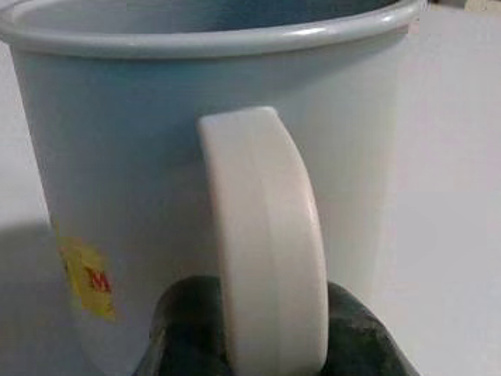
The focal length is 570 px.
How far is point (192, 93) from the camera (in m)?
0.088
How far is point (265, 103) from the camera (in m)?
0.089
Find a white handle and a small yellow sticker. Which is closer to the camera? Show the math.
White handle: at (262, 195), depth: about 6.8 cm
Small yellow sticker: at (86, 265), depth: about 12.0 cm
Comparison: 6.8 < 12.0
Closer: white handle
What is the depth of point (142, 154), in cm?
9.6
